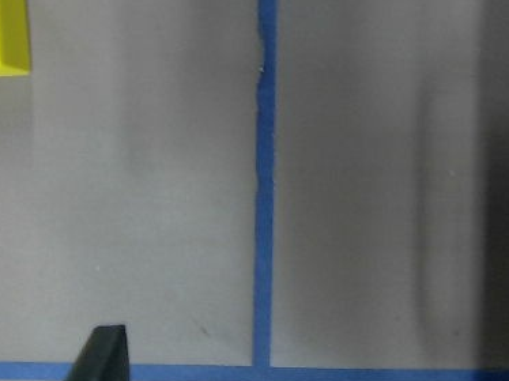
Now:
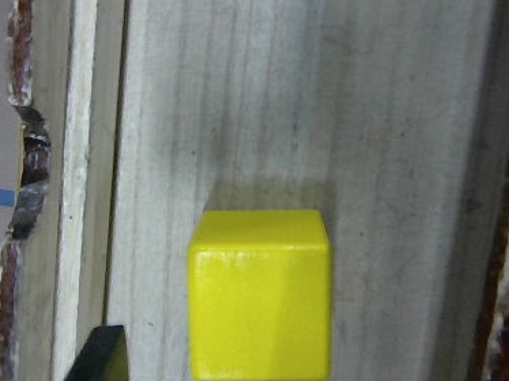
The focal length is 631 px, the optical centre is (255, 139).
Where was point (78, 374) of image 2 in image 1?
on the gripper
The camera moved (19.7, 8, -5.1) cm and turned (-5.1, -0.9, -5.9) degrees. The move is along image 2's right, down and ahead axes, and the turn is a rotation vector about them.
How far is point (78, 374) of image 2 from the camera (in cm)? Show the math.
In image 1: it moves with the camera, so can't triangulate
Estimated depth ≈ 12.4 cm
